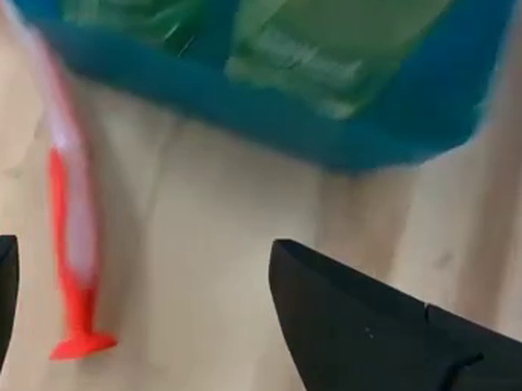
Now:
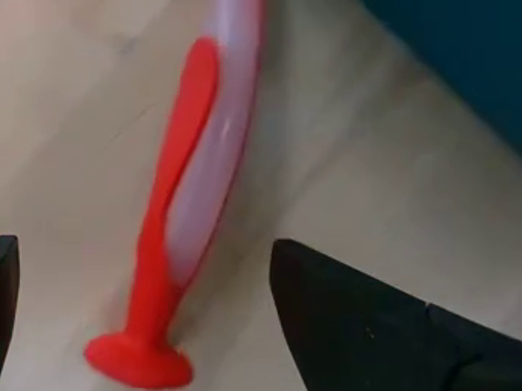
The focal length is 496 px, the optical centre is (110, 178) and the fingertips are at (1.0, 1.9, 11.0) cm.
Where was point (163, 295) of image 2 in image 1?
[79, 297]
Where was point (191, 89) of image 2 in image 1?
[54, 176]
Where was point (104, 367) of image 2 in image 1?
[57, 356]
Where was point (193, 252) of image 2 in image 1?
[87, 265]
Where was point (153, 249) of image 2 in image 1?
[65, 272]
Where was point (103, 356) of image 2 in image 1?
[57, 353]
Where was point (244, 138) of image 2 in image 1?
[92, 190]
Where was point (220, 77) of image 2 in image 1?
[66, 164]
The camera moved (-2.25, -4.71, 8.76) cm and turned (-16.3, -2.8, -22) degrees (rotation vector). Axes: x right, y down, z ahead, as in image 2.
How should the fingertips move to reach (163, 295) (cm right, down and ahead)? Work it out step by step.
Match in image 1: (79, 297)
Lens distortion: small
Corrected for the turn = (79, 297) rotated by (16.3, 2.8, 22) degrees = (89, 142)
Disparity in y = 142 - 295 = -153 px
Pixels from centre = 142 - 178 = -36 px
Depth = (focal length × move down - pixels from centre × move ahead) / disparity = (496 × (-4.71) - (-36) × 8.76) / (-153) = (-2336.16 - (-315.36)) / (-153) = -2020.8 / (-153) = 13.2 cm
Right of the camera = (x - centre x) × depth / focal length = (163 - 110) × 13.2 / 496 = 1.4 cm
Down from the camera = (y - centre y) × depth / focal length = (295 - 178) × 13.2 / 496 = 3.1 cm
Offset = (right, down, depth) - fingertips = (1.4, 3.1, 13.2) - (1.0, 1.9, 11.0) = (0.4, 1.2, 2.2) cm
Between the fingers? no
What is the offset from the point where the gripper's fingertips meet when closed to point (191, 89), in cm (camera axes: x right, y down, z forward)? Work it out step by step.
Match in image 1: (54, 176)
Lens distortion: small
Corrected for the turn = (54, 176) rotated by (16.3, 2.8, 22) degrees = (109, 17)
Disparity in x = 109 - 191 = -82 px
Pixels from centre = 109 - 110 = -1 px
Depth = (focal length × move right - pixels from centre × move ahead) / disparity = (496 × (-2.25) - (-1) × 8.76) / (-82) = (-1116 - (-8.76)) / (-82) = -1107.24 / (-82) = 13.5 cm
Right of the camera = (x - centre x) × depth / focal length = (191 - 110) × 13.5 / 496 = 2.2 cm
Down from the camera = (y - centre y) × depth / focal length = (89 - 178) × 13.5 / 496 = -2.4 cm
Offset = (right, down, depth) - fingertips = (2.2, -2.4, 13.5) - (1.0, 1.9, 11.0) = (1.2, -4.3, 2.5) cm
Between the fingers? no
